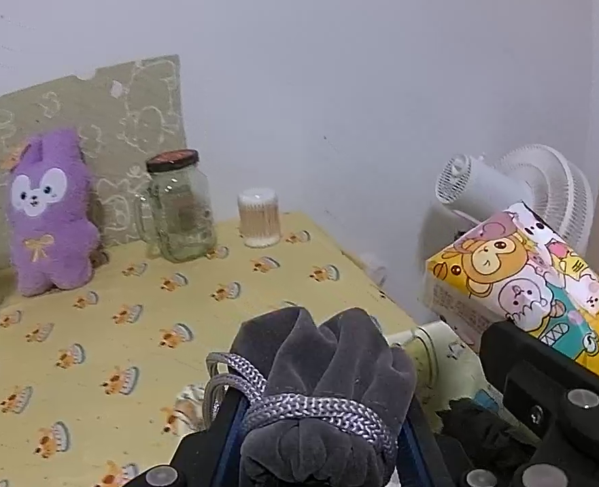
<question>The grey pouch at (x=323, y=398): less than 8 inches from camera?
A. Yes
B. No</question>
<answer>A</answer>
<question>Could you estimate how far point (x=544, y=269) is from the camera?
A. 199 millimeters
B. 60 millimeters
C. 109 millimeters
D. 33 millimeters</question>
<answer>C</answer>
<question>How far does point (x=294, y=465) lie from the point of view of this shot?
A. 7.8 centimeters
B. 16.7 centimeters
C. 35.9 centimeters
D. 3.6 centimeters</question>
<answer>A</answer>
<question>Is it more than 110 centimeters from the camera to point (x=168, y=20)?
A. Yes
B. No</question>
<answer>B</answer>
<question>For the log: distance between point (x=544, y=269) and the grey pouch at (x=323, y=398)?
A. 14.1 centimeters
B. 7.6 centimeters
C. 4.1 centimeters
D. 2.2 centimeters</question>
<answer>B</answer>
